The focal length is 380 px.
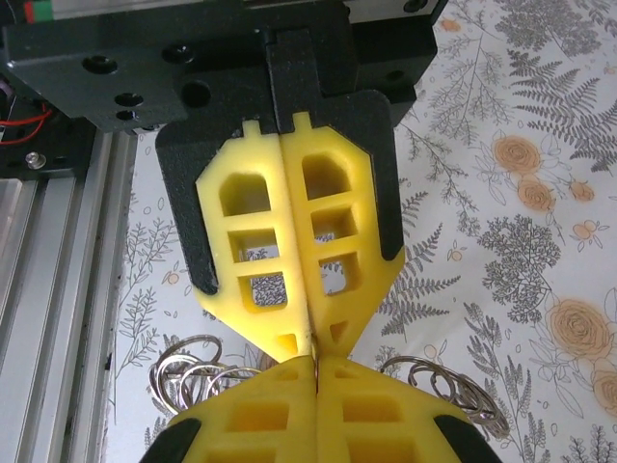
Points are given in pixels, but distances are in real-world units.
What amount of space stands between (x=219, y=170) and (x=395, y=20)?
0.212ft

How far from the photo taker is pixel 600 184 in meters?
0.304

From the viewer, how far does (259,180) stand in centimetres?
8.6

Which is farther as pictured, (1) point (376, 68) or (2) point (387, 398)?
(1) point (376, 68)

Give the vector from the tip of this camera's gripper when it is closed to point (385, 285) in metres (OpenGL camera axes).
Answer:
(0.017, 0.022, 0.000)

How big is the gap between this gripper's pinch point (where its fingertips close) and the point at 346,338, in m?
0.012

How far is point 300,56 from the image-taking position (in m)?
0.080

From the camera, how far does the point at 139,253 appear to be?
0.272 metres

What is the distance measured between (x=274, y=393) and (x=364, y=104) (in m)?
0.063

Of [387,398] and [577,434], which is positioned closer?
[387,398]

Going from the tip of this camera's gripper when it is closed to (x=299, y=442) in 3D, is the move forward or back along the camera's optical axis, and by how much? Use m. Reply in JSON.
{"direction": "back", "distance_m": 0.036}

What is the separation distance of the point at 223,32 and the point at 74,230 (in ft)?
0.867

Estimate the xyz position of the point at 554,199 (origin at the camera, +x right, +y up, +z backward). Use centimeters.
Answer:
(19.4, 2.6, -29.7)

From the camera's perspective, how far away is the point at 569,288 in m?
0.263

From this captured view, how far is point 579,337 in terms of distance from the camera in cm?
24.7

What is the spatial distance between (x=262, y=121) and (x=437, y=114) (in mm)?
296

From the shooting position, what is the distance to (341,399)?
69 mm

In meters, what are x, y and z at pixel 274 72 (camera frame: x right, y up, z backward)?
(-0.008, 0.034, -0.080)

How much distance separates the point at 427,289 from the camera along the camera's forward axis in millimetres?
262

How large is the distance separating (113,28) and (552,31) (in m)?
0.469

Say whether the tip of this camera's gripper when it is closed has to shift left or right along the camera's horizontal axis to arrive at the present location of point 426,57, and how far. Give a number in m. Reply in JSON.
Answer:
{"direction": "right", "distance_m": 0.031}

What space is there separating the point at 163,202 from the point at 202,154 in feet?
0.756

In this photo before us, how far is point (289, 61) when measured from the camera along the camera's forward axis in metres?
0.080

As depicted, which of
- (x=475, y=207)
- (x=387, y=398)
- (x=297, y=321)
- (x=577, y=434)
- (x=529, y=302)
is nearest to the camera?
(x=387, y=398)

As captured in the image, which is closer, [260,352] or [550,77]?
[260,352]

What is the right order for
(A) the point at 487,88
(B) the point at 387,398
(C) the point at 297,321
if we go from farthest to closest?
(A) the point at 487,88
(C) the point at 297,321
(B) the point at 387,398

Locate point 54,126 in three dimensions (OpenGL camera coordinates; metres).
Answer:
(-0.216, 0.088, -0.314)
